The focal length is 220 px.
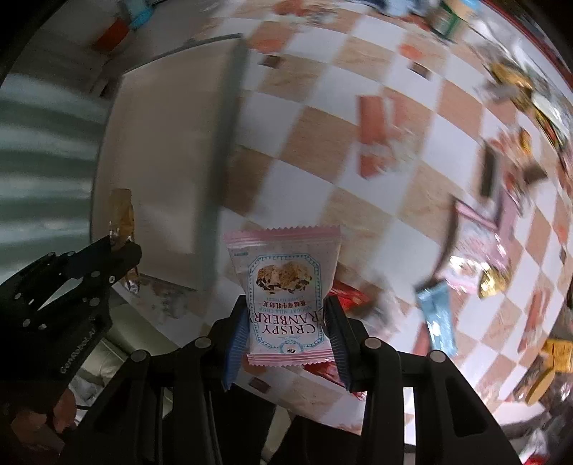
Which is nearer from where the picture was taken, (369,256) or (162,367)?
(162,367)

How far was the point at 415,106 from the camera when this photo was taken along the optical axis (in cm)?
18.4

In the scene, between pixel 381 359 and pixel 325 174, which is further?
pixel 325 174

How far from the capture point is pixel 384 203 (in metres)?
0.20

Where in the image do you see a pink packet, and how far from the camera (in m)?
(285,286), 0.114 m

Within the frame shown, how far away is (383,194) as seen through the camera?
20.0 cm

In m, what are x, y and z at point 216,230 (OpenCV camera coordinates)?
(-0.076, -0.012, 0.237)

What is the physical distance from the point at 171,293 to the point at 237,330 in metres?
0.21

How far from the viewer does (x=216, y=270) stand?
243mm

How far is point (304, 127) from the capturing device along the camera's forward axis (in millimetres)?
213

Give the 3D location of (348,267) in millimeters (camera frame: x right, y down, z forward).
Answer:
(62, 26, 208)

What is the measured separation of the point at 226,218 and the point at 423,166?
0.722ft

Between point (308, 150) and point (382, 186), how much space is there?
0.274ft

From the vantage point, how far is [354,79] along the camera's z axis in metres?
0.20

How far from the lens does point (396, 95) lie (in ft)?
0.61

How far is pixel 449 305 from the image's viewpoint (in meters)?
0.19

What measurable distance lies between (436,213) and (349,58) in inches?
8.36
